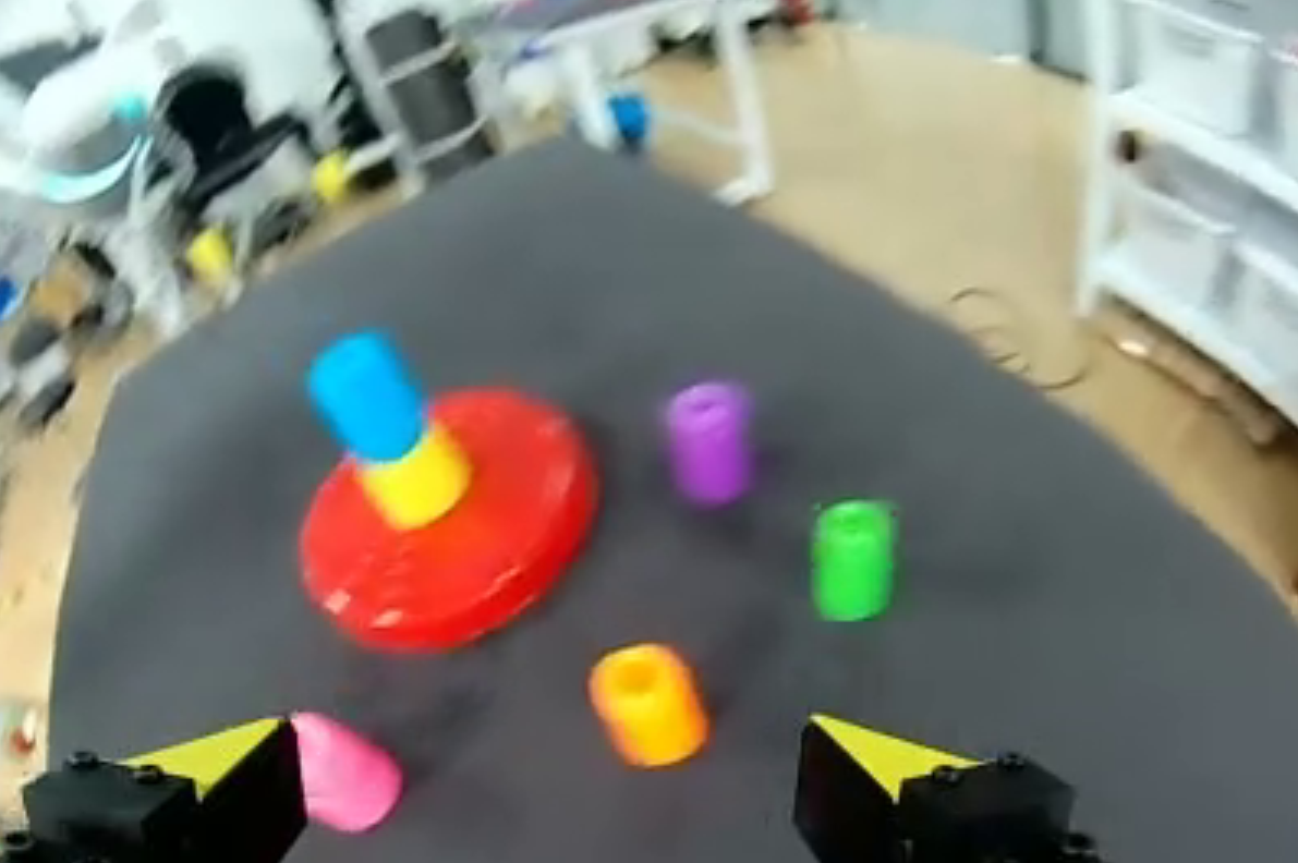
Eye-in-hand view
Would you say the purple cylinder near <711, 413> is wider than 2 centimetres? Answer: yep
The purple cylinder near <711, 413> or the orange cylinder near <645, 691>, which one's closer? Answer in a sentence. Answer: Of the purple cylinder near <711, 413> and the orange cylinder near <645, 691>, the one nearer the lens is the orange cylinder.
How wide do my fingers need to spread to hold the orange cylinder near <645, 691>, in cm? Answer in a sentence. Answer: To fit around the orange cylinder near <645, 691>, the fingers should spread 3.8 centimetres.
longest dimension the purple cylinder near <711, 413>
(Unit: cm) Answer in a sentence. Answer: The longest side of the purple cylinder near <711, 413> is approximately 6.2 centimetres.
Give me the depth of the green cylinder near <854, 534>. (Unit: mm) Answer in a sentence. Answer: Along the camera's viewing axis, the green cylinder near <854, 534> is 256 millimetres out.
